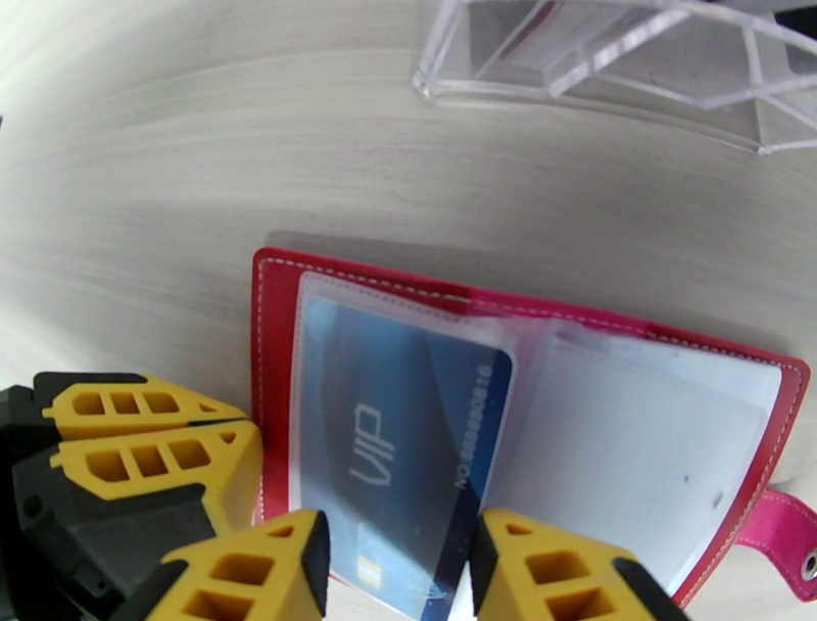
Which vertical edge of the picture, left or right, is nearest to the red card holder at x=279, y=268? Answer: Left
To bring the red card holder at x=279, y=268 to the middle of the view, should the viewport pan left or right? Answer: Left
